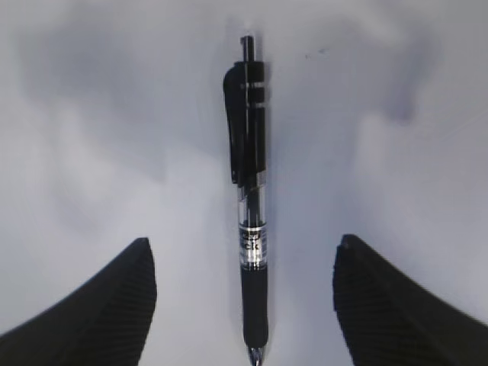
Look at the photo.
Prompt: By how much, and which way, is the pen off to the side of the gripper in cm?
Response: Roughly 0.2 centimetres right for the pen.

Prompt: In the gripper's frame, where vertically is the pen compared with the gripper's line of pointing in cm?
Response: Target offset 4.6 centimetres up.

